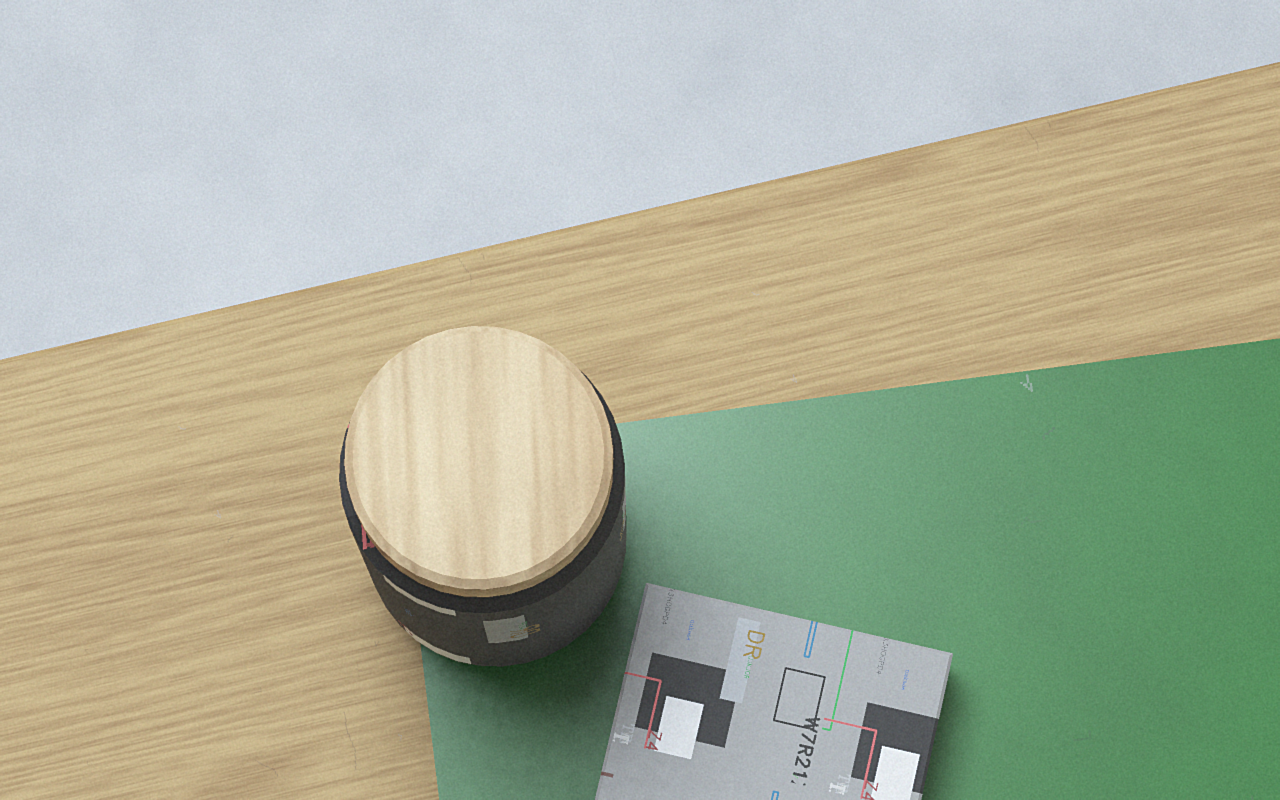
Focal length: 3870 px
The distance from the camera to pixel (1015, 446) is 99.0 cm.
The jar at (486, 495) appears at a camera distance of 87.2 cm.
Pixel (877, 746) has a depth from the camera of 95.3 cm.
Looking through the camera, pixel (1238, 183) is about 100.7 cm away.
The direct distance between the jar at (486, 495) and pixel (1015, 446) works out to 17.6 cm.
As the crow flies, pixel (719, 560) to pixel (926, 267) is 9.4 cm.
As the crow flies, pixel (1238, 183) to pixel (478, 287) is 20.0 cm.
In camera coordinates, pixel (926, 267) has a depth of 100.2 cm.
